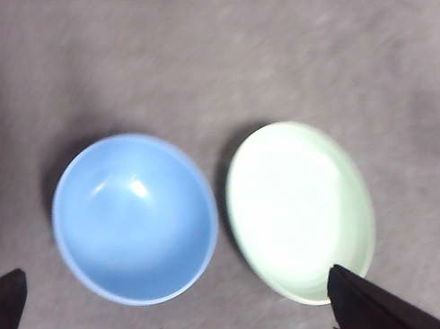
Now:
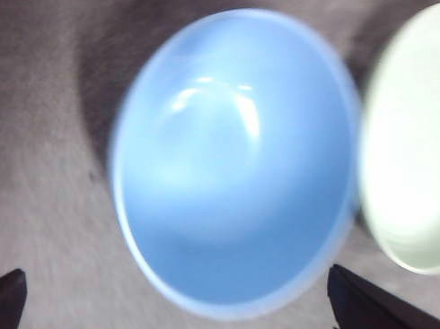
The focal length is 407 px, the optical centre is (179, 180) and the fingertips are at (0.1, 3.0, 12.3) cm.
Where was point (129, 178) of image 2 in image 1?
[71, 236]
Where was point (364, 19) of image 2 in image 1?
[224, 142]
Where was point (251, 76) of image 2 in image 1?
[141, 173]
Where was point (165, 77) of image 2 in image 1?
[87, 175]
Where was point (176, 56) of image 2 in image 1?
[90, 162]
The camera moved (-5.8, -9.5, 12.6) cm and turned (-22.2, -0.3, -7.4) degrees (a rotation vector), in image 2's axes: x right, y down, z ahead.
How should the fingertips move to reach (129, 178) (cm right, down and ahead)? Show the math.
In image 1: (71, 236)
Lens distortion: small
Corrected for the turn = (71, 236) rotated by (22.2, 0.3, 7.4) degrees = (74, 61)
Shift in y = 61 − 178 = -117 px
Pixels from centre = 61 − 180 = -119 px
Depth = (focal length × move down − pixels from centre × move ahead) ÷ shift = (407 × (-9.5) − (-119) × 12.6) ÷ (-117) = (-3866.5 − (-1499.4)) ÷ (-117) = -2367.1 ÷ (-117) = 20.2 cm
Right of the camera = (x − centre x) × depth ÷ focal length = (129 − 179) × 20.2 ÷ 407 = -2.5 cm
Down from the camera = (y − centre y) × depth ÷ focal length = (178 − 180) × 20.2 ÷ 407 = -0.1 cm
From the fingertips = (right, down, depth) − fingertips = (-2.5, -0.1, 20.2) − (0.1, 3.0, 12.3) = (-2.6, -3.1, 7.9) cm
If I closed now, would that point be between the fingertips? no
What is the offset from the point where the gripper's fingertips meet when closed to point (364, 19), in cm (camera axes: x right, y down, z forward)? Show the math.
In image 1: (224, 142)
Lens distortion: small
Corrected for the turn = (224, 142) rotated by (22.2, 0.3, 7.4) degrees = (248, -24)
Shift in x = 248 − 364 = -116 px
Pixels from centre = 248 − 179 = 69 px
Depth = (focal length × move right − pixels from centre × move ahead) ÷ shift = (407 × (-5.8) − 69 × 12.6) ÷ (-116) = (-2360.6 − 869.4) ÷ (-116) = -3230 ÷ (-116) = 27.8 cm
Right of the camera = (x − centre x) × depth ÷ focal length = (364 − 179) × 27.8 ÷ 407 = 12.6 cm
Down from the camera = (y − centre y) × depth ÷ focal length = (19 − 180) × 27.8 ÷ 407 = -11.0 cm
From the fingertips = (right, down, depth) − fingertips = (12.6, -11.0, 27.8) − (0.1, 3.0, 12.3) = (12.5, -14.0, 15.5) cm
If I closed now, would that point be between the fingertips? no
